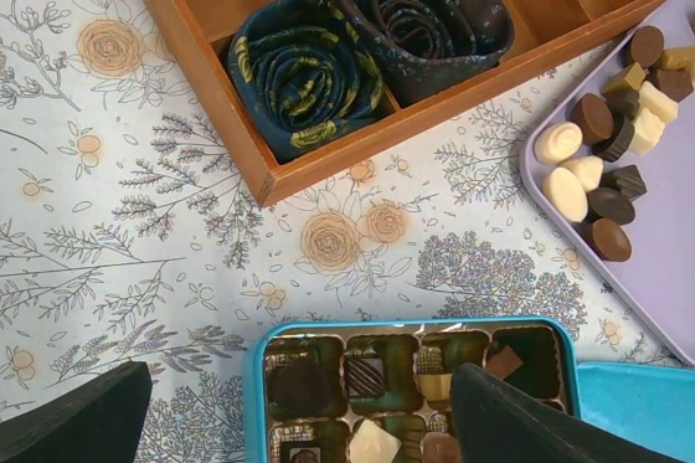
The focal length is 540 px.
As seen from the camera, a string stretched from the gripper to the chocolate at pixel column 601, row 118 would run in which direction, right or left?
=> right
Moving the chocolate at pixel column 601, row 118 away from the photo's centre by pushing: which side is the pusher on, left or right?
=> left
